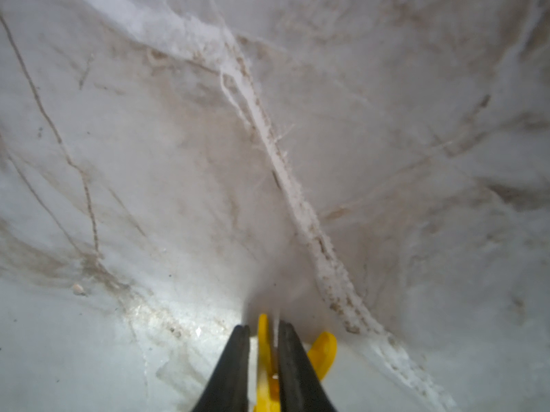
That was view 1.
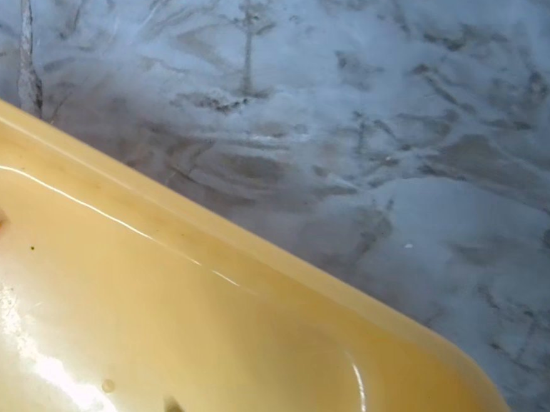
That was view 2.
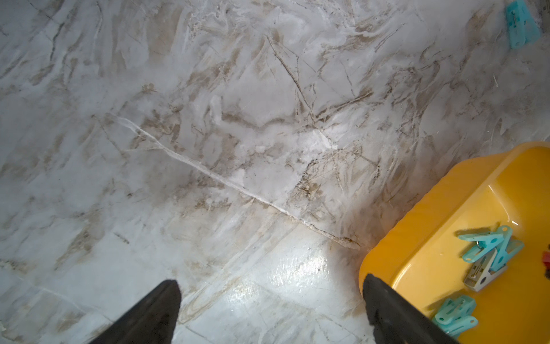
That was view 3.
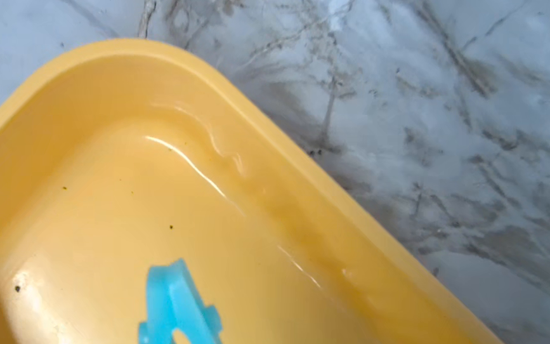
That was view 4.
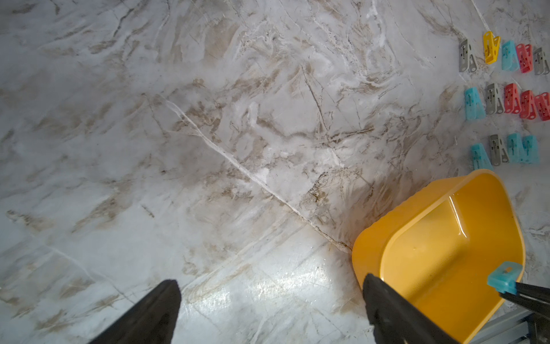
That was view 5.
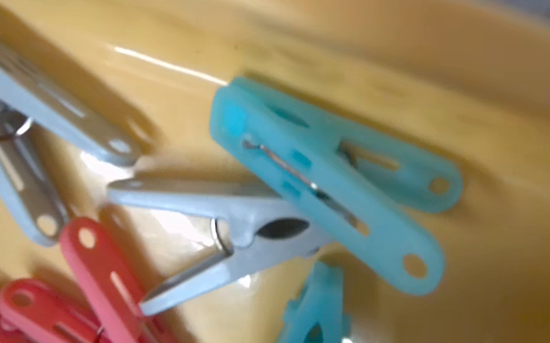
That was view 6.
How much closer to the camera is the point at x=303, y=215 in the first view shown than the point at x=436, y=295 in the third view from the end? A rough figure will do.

6 centimeters

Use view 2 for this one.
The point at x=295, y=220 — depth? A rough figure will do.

approx. 20 centimeters

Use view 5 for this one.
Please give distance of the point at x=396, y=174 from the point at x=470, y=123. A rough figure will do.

approx. 20 centimeters

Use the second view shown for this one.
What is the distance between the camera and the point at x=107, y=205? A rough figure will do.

approx. 17 centimeters

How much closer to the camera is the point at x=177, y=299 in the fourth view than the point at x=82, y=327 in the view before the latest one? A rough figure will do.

10 centimeters

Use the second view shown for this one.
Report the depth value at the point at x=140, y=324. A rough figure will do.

approx. 17 centimeters

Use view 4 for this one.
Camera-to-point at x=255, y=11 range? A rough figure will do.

approx. 22 centimeters

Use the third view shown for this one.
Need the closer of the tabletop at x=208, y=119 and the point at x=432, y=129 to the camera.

the tabletop at x=208, y=119

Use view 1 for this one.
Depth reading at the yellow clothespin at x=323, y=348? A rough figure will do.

approx. 9 centimeters

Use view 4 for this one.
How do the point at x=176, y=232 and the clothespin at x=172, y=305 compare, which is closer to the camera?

the clothespin at x=172, y=305

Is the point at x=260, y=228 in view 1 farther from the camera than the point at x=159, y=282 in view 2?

no

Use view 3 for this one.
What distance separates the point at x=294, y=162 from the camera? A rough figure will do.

approx. 22 centimeters

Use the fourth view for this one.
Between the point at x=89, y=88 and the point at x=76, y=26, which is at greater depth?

the point at x=76, y=26

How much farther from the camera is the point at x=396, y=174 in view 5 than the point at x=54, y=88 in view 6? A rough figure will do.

20 centimeters

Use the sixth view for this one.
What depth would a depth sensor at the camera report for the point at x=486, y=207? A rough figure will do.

approx. 9 centimeters

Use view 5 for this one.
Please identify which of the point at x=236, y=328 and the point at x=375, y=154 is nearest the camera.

the point at x=236, y=328

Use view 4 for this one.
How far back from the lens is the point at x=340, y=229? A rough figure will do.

approx. 16 centimeters

